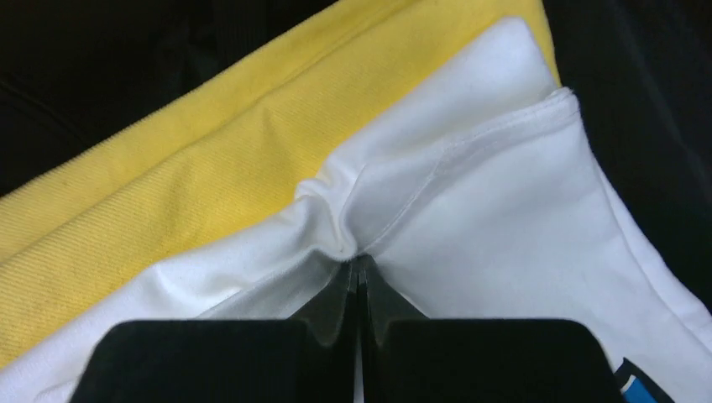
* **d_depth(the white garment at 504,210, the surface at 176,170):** 3.2 cm
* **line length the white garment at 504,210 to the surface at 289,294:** 9.1 cm
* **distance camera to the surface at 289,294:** 12.3 cm
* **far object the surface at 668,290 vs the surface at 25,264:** the surface at 668,290
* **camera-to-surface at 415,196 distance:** 13.7 cm
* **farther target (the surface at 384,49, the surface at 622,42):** the surface at 622,42
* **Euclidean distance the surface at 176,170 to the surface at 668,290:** 22.7 cm
